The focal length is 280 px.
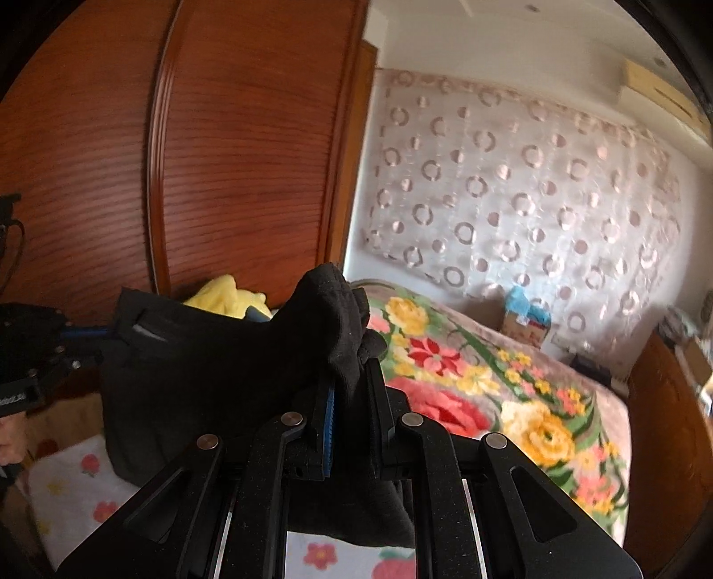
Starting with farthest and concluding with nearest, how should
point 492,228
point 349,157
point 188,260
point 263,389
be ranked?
point 349,157 > point 492,228 > point 188,260 > point 263,389

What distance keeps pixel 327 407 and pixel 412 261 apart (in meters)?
1.97

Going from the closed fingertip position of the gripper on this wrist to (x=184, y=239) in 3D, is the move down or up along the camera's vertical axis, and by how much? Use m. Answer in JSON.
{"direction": "up", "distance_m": 0.191}

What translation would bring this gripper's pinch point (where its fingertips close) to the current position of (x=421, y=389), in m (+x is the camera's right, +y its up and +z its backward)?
(0.218, -0.247, -0.650)

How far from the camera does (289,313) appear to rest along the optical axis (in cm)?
13.6

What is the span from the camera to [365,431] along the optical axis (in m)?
0.09

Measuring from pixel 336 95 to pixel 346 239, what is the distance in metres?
1.43

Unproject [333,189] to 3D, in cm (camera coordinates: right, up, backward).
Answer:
(-6.3, 43.6, -107.1)

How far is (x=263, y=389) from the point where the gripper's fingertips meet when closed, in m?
0.05

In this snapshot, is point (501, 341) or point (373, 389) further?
point (501, 341)

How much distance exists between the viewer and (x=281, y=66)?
618 millimetres

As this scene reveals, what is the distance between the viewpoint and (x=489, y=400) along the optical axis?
76.4 cm

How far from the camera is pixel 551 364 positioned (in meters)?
0.94

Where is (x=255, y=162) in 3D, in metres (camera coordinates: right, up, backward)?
(-0.287, 0.408, -0.736)

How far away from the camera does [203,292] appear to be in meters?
0.57

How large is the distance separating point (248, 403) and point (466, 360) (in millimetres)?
969

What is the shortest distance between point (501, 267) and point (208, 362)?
5.970ft

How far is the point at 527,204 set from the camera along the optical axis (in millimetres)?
1361

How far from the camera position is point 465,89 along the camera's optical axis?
4.278 ft

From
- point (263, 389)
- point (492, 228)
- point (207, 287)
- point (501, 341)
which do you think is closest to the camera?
point (263, 389)

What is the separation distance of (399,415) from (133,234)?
0.77 meters

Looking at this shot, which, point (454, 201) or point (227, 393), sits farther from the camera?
point (454, 201)

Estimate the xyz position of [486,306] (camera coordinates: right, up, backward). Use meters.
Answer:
(0.951, -0.077, -1.726)

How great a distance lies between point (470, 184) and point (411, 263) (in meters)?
0.73

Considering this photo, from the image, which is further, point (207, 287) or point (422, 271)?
point (422, 271)

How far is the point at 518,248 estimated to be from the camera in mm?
1489

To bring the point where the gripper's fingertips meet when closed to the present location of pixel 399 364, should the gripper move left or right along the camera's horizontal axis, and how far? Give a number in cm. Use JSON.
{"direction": "right", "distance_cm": 16.6}
